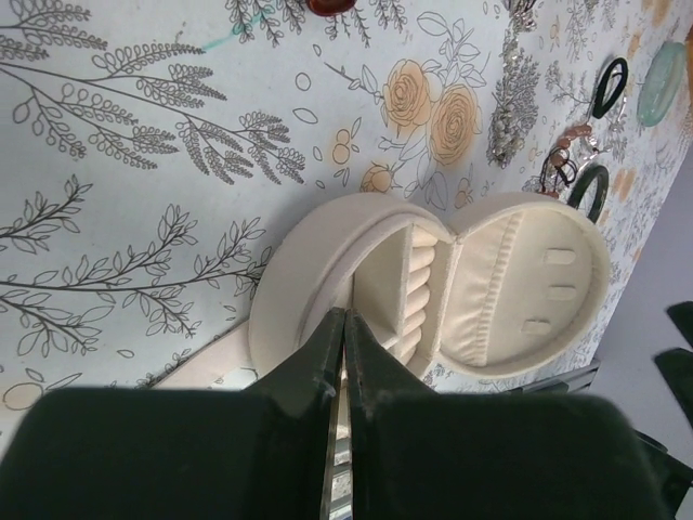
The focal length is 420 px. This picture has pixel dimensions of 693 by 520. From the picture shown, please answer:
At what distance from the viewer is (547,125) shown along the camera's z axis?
0.916 feet

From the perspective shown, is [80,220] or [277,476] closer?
[277,476]

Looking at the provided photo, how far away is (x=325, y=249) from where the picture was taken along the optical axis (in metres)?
0.134

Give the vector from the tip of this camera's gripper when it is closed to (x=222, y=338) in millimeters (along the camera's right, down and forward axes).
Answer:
(-44, 9, 10)

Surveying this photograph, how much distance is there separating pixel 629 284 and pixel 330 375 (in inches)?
31.11

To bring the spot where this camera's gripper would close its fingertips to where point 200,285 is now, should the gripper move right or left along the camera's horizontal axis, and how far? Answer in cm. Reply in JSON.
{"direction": "left", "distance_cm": 4.7}

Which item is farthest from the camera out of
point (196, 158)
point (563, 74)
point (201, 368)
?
point (563, 74)

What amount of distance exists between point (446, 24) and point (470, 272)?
0.359 ft

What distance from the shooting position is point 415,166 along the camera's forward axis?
20.1 centimetres

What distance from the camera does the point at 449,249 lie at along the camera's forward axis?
172 millimetres

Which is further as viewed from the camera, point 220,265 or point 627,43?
point 627,43

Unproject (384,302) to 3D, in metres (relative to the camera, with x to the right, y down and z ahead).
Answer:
(0.014, 0.014, 0.164)

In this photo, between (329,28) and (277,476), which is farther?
(329,28)

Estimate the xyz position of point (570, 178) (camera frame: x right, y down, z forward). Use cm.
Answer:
(17.8, -7.0, 33.6)

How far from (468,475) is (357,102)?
0.506 ft

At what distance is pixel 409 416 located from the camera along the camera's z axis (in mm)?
34

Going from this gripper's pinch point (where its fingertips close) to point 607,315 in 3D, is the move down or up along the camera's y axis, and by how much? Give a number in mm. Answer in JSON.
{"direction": "down", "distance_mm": 60}

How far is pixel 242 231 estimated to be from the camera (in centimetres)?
14.8

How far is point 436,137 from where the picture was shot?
204 mm

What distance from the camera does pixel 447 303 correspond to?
0.648 ft

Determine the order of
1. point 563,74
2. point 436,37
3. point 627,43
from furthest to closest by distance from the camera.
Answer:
1. point 627,43
2. point 563,74
3. point 436,37

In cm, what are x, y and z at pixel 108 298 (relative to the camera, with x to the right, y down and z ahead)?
(-7.2, 1.0, 12.5)

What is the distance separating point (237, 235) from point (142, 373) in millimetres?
56

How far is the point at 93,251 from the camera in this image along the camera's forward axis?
11.8 cm

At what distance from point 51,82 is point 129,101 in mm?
17

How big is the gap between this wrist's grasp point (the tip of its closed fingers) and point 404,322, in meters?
0.033

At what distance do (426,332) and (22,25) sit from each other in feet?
0.549
